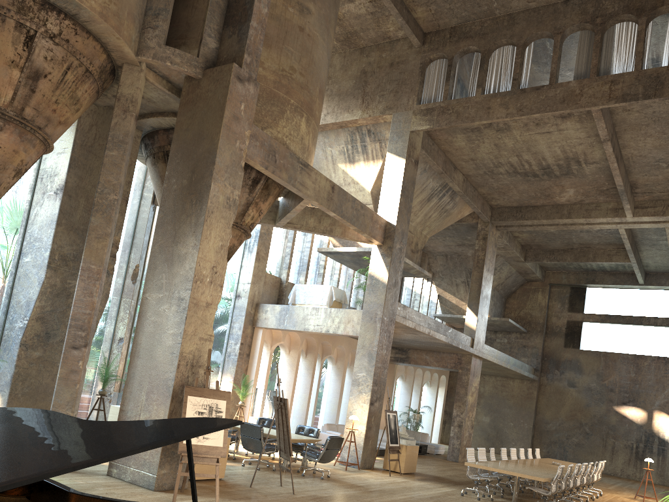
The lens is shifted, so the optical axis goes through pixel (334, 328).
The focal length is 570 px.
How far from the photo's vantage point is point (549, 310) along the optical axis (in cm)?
2874

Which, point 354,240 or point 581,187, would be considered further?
point 581,187

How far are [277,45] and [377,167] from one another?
6031mm

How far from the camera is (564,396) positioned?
27660 mm

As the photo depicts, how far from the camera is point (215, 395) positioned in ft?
27.2

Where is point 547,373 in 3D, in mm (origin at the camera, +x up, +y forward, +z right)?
(-2207, 28251, 10496)

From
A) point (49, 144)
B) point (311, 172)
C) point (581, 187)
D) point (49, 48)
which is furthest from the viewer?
point (581, 187)

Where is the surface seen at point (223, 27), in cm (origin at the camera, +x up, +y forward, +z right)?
(491, 936, -182)

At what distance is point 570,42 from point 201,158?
14.5m

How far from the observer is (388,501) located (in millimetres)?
10237

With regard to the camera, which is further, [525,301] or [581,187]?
[525,301]

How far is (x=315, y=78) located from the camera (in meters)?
12.1

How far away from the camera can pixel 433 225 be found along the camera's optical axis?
20.5 m

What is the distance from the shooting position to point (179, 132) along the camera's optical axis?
362 inches

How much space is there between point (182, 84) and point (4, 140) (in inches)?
116

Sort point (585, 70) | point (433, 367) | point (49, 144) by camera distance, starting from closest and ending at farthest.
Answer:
point (49, 144)
point (585, 70)
point (433, 367)

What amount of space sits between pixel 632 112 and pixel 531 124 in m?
2.34

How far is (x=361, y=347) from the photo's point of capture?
48.1 feet

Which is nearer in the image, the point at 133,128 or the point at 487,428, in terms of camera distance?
the point at 133,128

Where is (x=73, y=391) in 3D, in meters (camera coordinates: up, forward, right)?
(-0.94, 8.52, -3.87)

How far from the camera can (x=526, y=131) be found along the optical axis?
15278 mm

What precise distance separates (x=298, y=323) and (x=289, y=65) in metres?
7.10

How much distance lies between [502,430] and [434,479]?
15.4 m
